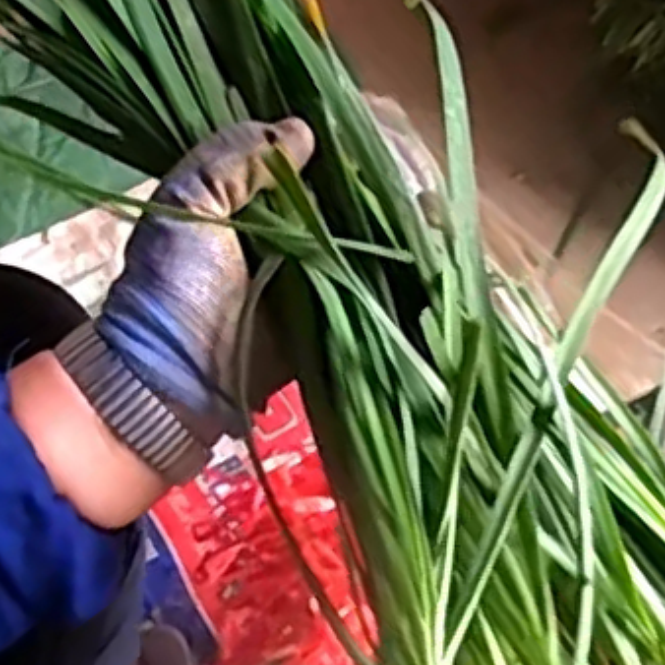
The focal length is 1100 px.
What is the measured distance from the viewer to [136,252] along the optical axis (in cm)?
40.3

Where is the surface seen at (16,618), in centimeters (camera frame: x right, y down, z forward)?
(-11.6, 10.5, 39.1)

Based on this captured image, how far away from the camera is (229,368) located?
402 mm

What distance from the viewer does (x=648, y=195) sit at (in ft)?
1.532

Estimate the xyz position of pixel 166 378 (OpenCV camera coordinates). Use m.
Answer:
(-0.061, 0.017, 0.397)

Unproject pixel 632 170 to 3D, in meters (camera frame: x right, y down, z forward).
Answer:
(0.301, -0.165, 1.164)

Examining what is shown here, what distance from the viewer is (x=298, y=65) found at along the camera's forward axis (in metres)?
0.418

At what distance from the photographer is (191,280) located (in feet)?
1.304

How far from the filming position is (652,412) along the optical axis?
763 mm

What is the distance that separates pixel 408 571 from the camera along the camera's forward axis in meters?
0.343

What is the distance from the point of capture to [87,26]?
41.6cm

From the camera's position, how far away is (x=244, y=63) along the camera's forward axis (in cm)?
42.3
